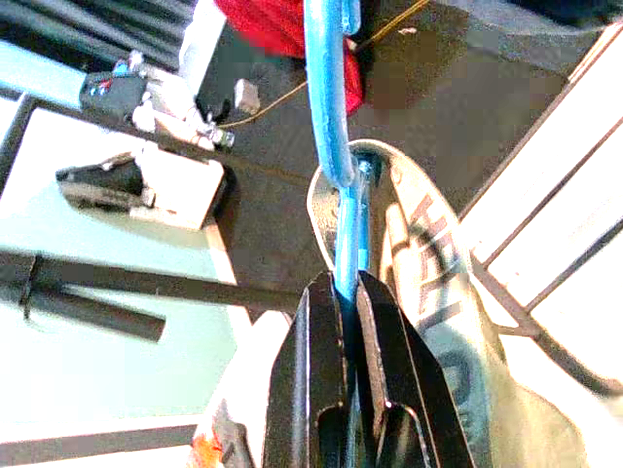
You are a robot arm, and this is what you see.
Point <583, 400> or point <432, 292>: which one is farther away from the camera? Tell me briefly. When point <583, 400> and point <432, 292> are compared by camera distance, the farther is point <583, 400>.
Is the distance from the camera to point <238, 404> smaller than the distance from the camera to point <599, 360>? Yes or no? No
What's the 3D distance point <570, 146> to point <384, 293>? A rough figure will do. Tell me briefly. distance from point <570, 146> to point <384, 293> is roughly 79 centimetres
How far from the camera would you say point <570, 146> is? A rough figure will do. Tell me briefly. Looking through the camera, point <570, 146> is about 71 centimetres away.
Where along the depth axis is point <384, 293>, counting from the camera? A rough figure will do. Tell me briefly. Point <384, 293> lies at roughly 9 centimetres from the camera.
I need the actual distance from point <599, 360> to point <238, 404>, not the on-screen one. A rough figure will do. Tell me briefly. In the real scene, point <599, 360> and point <238, 404> are separated by 71 centimetres, point to point.
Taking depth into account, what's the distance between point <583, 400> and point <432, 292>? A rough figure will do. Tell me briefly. Measured point to point, point <583, 400> and point <432, 292> are 71 centimetres apart.
